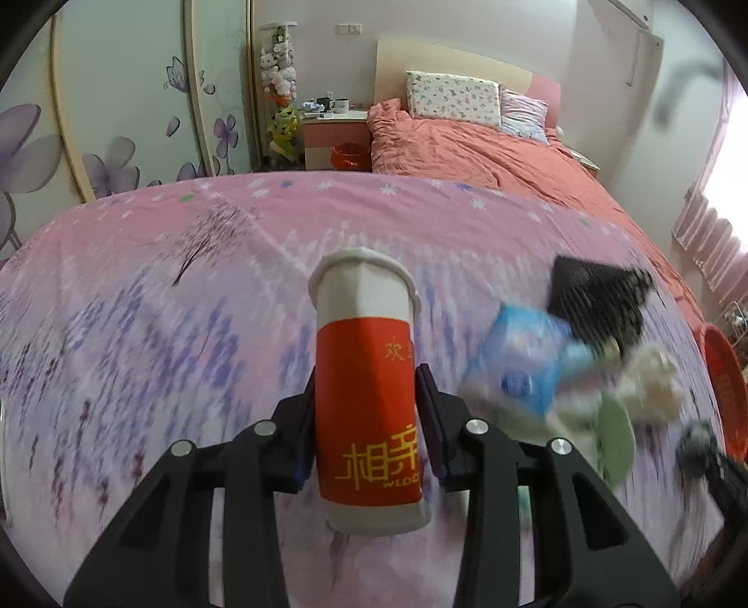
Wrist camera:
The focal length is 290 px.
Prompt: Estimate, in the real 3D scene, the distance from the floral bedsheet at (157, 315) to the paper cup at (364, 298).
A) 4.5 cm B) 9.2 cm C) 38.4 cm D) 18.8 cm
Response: D

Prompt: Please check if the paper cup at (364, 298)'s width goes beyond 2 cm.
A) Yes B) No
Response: A

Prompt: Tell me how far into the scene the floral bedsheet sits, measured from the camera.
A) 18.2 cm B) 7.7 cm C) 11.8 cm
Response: A

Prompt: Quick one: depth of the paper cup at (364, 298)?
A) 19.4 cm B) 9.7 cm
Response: B

